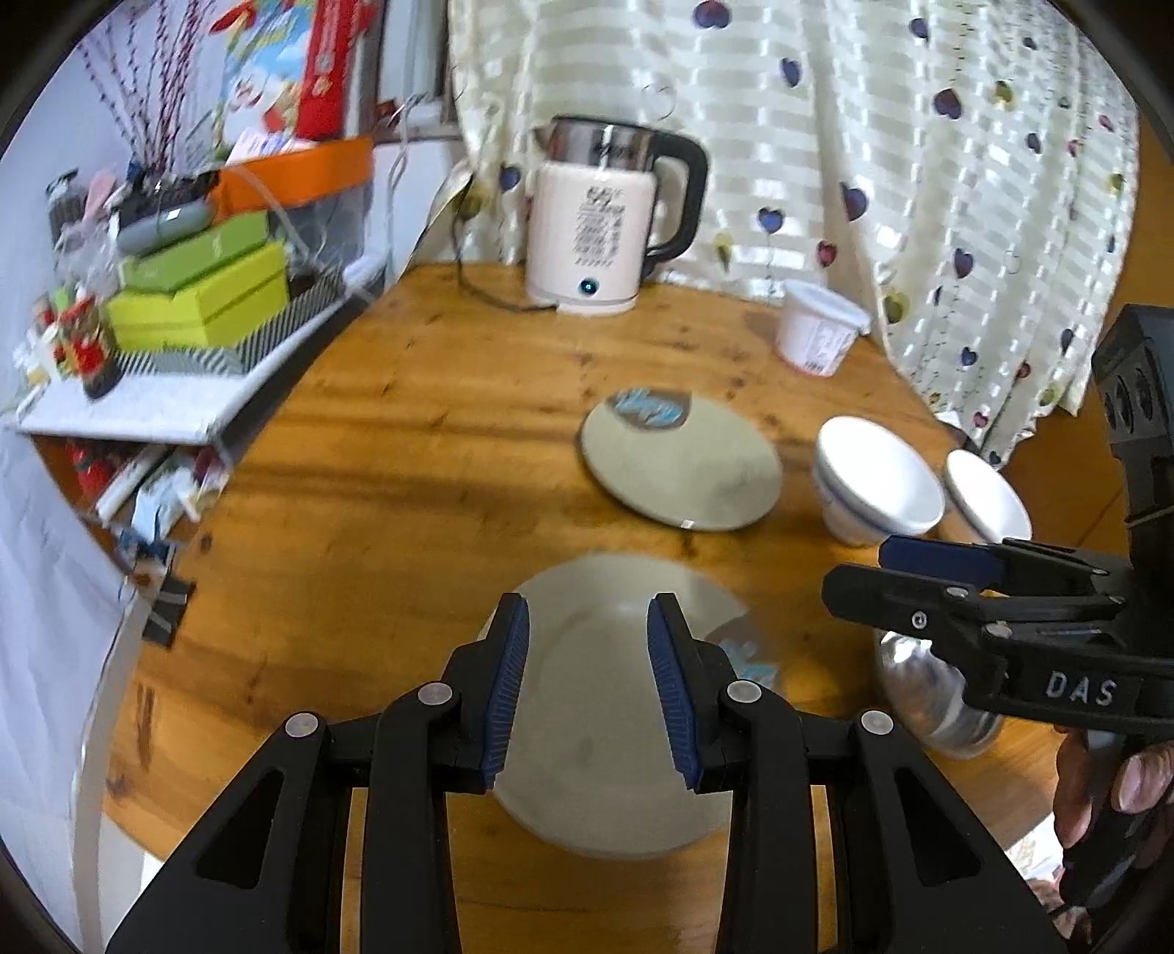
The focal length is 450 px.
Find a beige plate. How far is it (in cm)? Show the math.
Pixel: (706, 472)
Edge pixels: (587, 416), (775, 503)
Span in the image = √((775 − 587)² + (503 − 416)²) = 207 px
True span ≈ 15.0 cm
Distance = focal length × true span ÷ span in the image = 450 × 15.0 ÷ 207 = 32.6 cm
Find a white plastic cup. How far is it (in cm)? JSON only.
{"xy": [821, 323], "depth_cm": 43.7}
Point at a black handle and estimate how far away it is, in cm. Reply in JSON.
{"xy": [666, 144], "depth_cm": 40.8}
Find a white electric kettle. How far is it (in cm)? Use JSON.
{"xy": [588, 256], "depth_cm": 45.9}
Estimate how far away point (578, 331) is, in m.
0.475
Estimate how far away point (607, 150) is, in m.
0.384
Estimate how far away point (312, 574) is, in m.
0.232
